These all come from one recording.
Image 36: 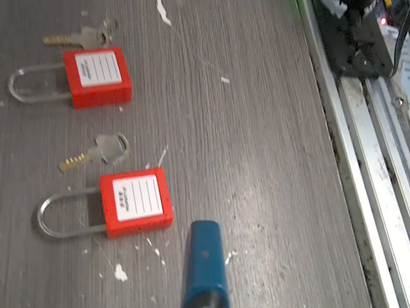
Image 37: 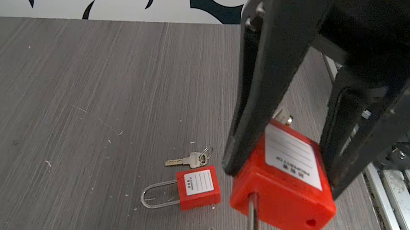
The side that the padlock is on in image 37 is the right.
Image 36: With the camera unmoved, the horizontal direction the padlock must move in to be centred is right.
